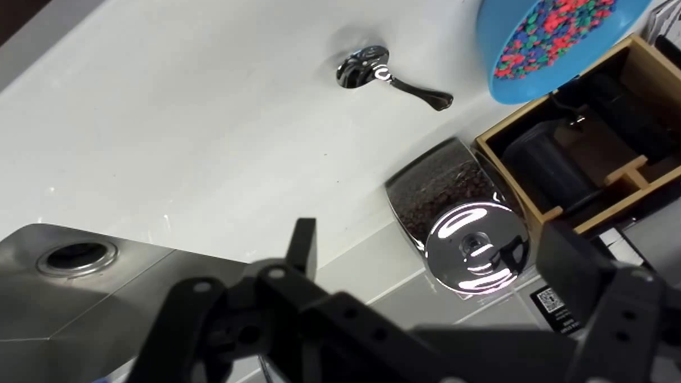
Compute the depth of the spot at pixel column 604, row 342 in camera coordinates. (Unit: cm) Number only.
7.9
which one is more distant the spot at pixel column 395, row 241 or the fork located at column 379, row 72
spot at pixel column 395, row 241
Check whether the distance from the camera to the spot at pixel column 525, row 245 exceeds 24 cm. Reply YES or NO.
YES
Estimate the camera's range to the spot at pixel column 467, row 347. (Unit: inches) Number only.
3.5
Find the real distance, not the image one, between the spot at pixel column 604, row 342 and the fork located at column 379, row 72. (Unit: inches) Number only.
12.9
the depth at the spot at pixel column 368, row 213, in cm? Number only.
66.4
